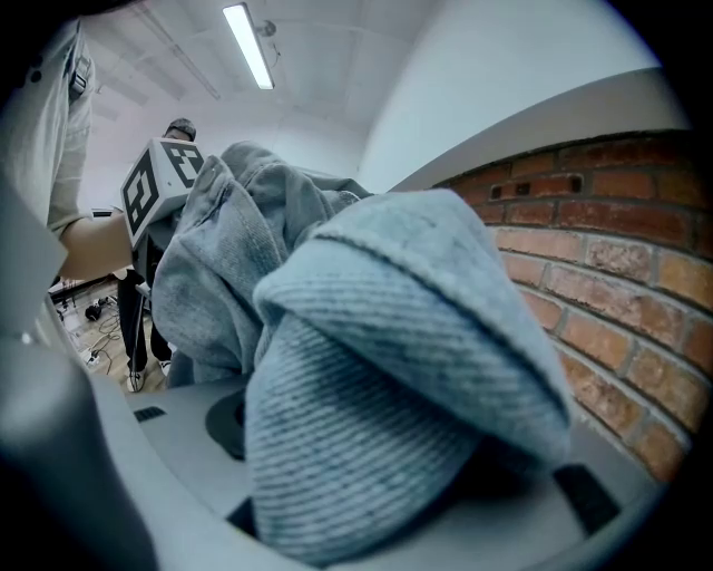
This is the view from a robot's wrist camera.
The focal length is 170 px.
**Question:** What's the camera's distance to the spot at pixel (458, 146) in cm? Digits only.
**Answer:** 27

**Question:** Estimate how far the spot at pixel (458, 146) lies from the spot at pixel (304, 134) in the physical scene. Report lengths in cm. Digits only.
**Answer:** 293

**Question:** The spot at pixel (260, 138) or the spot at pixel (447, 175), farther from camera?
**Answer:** spot at pixel (260, 138)

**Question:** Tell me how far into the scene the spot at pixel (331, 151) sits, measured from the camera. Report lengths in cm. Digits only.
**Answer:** 223

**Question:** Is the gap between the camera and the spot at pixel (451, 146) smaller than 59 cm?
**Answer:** yes

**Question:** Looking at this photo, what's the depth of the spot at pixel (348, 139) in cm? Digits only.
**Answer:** 219

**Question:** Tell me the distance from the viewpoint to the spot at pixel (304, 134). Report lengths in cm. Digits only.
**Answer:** 208

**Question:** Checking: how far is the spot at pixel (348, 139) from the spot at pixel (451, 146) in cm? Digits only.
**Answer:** 278

